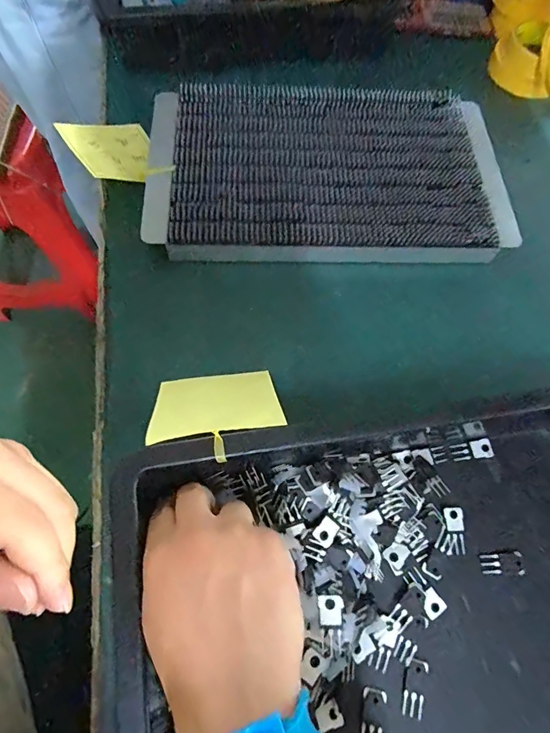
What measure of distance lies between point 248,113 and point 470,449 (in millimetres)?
417

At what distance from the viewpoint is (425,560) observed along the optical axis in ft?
1.038

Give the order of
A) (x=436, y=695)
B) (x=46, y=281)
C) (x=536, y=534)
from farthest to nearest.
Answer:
(x=46, y=281) → (x=536, y=534) → (x=436, y=695)

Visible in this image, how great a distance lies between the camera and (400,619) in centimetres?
30.0

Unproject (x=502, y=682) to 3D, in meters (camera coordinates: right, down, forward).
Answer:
(0.160, 0.222, 0.291)

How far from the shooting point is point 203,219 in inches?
15.65

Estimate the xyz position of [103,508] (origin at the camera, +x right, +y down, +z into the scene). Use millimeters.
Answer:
(-136, 112, 328)

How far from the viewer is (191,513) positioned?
248 mm

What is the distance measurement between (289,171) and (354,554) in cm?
36.7

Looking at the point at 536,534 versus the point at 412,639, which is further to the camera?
the point at 536,534

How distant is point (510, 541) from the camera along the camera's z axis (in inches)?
12.91

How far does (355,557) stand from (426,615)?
0.230 ft

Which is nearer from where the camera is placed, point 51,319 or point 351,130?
point 351,130

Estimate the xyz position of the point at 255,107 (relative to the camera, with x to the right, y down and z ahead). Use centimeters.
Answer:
(-2.2, -29.1, 46.5)

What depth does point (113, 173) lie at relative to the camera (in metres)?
0.423

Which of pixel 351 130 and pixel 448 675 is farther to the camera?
pixel 351 130

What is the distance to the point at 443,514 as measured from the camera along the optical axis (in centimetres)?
32.7

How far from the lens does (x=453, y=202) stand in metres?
0.432

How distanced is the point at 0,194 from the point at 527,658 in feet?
3.481

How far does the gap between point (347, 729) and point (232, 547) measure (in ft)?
0.545

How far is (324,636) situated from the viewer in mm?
272

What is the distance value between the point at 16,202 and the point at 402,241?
837mm

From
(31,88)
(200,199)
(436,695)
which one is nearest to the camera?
(436,695)
